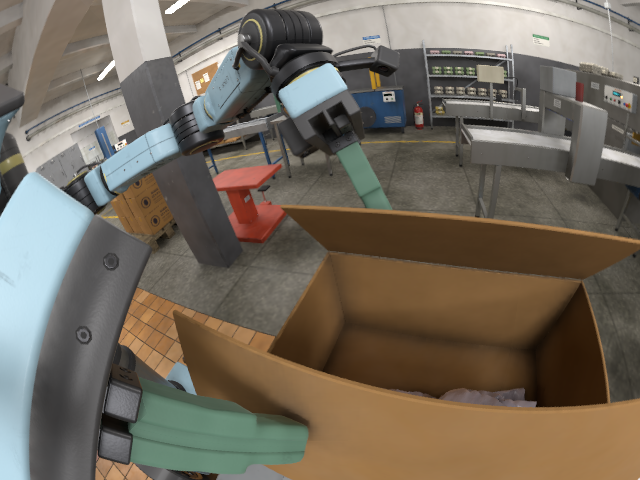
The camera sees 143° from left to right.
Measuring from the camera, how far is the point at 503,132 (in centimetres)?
121.2

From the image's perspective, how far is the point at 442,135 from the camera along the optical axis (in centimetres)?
344.5

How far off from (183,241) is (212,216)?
0.947 m

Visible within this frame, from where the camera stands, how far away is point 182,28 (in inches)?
141.25

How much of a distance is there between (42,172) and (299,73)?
6761 millimetres

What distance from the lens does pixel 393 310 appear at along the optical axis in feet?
1.148

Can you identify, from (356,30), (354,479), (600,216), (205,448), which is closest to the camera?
(205,448)

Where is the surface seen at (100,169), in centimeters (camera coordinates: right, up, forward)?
(-46.4, 14.9, 38.7)

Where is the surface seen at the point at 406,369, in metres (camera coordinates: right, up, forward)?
(0.126, -0.189, 0.327)

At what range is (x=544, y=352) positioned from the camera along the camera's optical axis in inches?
9.59

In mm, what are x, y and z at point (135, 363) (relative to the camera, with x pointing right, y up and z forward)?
(-491, -329, 502)

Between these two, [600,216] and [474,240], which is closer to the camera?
[474,240]

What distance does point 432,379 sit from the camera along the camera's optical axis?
303 mm

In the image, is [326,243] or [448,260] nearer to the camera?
[448,260]

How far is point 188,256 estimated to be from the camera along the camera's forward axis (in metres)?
2.038

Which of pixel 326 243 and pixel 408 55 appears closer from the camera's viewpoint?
pixel 326 243

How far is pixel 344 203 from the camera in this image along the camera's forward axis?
221.8 cm

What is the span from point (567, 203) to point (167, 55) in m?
3.293

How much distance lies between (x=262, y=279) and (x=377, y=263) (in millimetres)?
1408

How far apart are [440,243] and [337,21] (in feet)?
16.096

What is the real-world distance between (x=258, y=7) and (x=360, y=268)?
5636 millimetres

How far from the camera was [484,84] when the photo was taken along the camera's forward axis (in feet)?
10.280

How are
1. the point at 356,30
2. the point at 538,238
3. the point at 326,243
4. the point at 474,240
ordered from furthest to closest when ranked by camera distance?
the point at 356,30 → the point at 326,243 → the point at 474,240 → the point at 538,238
